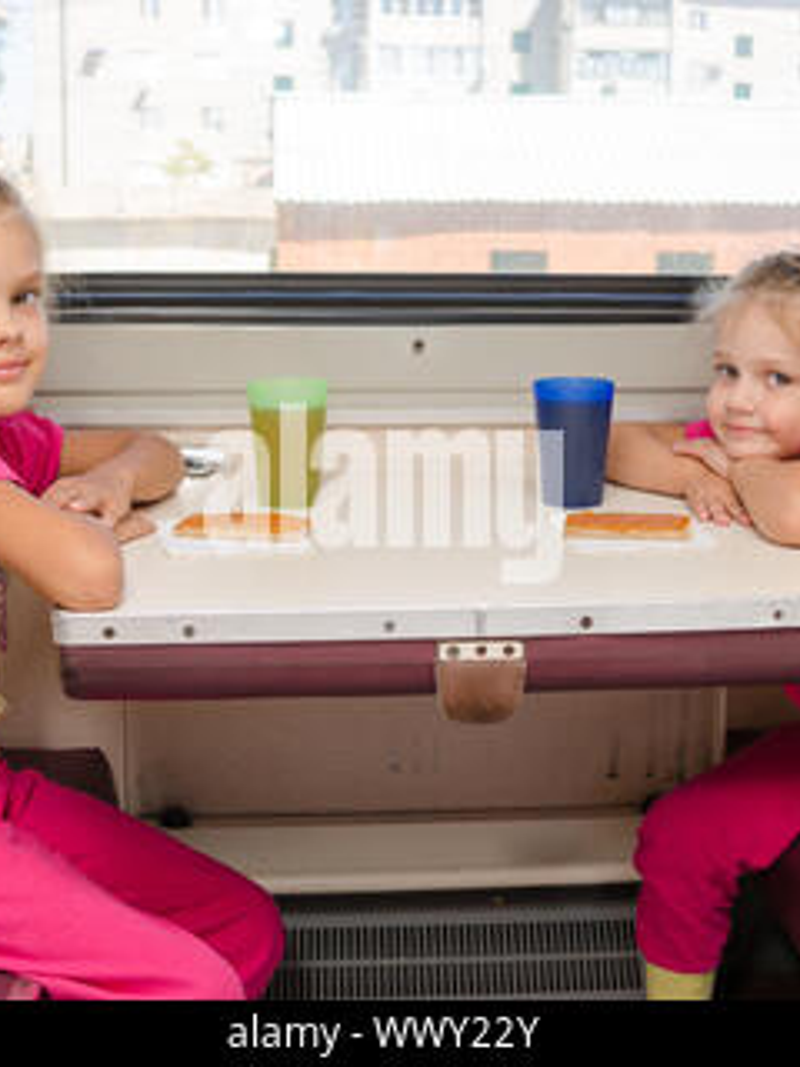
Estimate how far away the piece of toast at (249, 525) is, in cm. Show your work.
Endpoints: (174, 525), (308, 525)
Real span ≈ 13.4 cm
Span in pixels = 308 - 174 = 134 px
Focal length ≈ 1480 px
Depth = focal length · real span / span in pixels = 1480 · 13.4 / 134 = 148.0 cm
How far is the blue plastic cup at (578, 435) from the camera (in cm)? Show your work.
Endpoints: (573, 376), (573, 509)
Real span ≈ 14.7 cm
Span in pixels = 509 - 376 = 133 px
Depth = focal length · real span / span in pixels = 1480 · 14.7 / 133 = 163.6 cm
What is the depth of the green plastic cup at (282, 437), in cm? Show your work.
Endpoints: (286, 378), (286, 511)
Real span ≈ 14.3 cm
Span in pixels = 511 - 378 = 133 px
Depth = focal length · real span / span in pixels = 1480 · 14.3 / 133 = 159.1 cm
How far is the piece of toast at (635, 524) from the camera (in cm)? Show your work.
Endpoints: (564, 524), (691, 528)
Real span ≈ 12.8 cm
Span in pixels = √((691 - 564)² + (528 - 524)²) = 127 px
Depth = focal length · real span / span in pixels = 1480 · 12.8 / 127 = 149.2 cm
